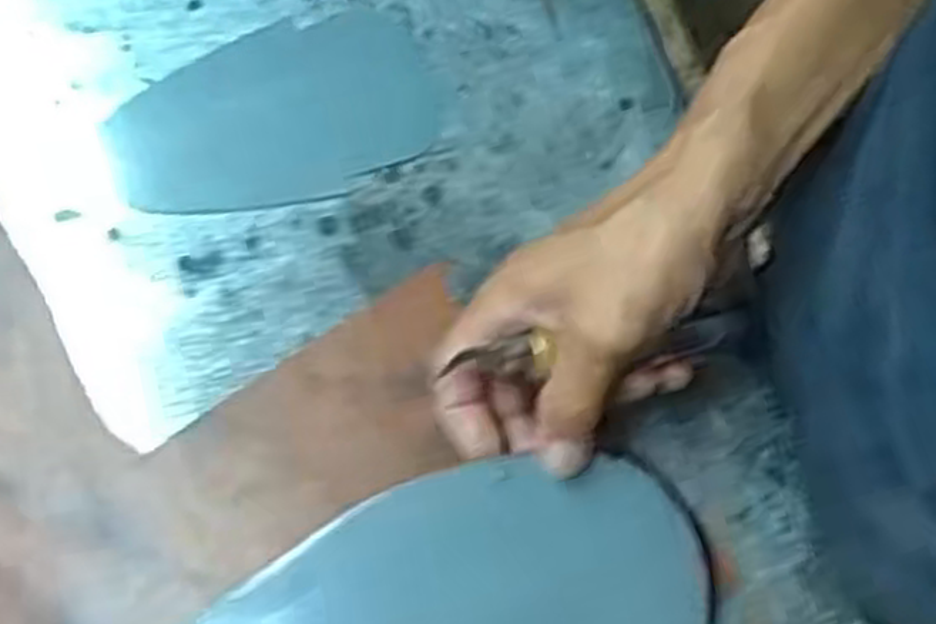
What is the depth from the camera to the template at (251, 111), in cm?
53.0
